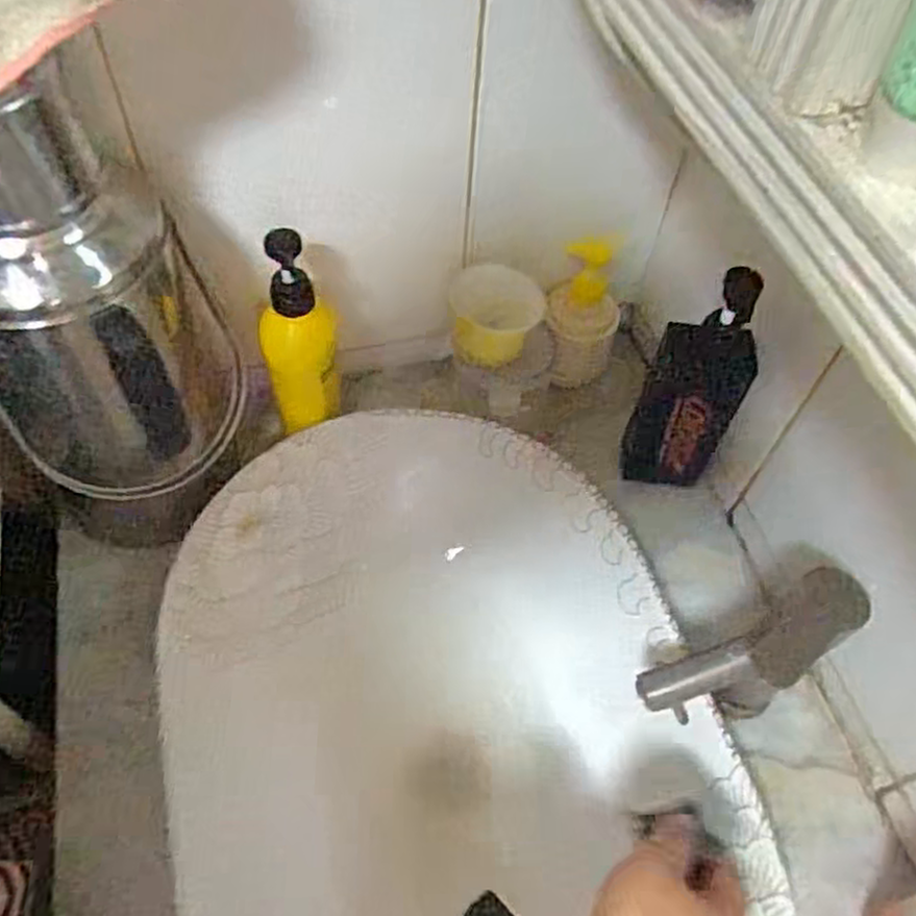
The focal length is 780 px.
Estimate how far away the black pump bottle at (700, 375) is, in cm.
65.6
